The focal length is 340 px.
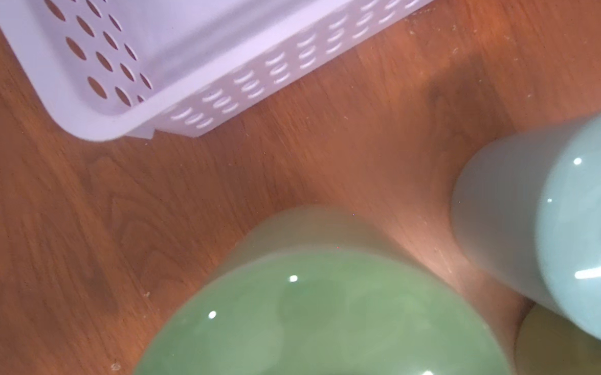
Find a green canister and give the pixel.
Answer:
(320, 355)

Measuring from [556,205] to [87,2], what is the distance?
0.207m

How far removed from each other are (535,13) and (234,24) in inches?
6.60

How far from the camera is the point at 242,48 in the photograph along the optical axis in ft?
0.374

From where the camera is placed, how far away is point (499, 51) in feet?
0.612

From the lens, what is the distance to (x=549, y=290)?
10.9 cm

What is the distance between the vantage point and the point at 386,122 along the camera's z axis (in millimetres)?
193

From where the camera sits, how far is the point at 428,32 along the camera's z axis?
0.189 m

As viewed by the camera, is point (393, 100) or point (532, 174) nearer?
point (532, 174)

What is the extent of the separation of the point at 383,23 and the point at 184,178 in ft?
0.436

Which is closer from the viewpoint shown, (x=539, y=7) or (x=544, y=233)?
(x=544, y=233)

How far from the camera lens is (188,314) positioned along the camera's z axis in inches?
2.46

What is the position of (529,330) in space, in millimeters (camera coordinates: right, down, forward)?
(129, 75, 181)

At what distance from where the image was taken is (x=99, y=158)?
20.6 centimetres

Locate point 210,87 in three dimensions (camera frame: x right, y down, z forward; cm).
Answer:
(-3.0, -3.2, 12.2)

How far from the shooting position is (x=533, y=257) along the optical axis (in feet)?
0.363

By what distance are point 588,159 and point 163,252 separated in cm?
20.3

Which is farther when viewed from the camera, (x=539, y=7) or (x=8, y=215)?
(x=8, y=215)
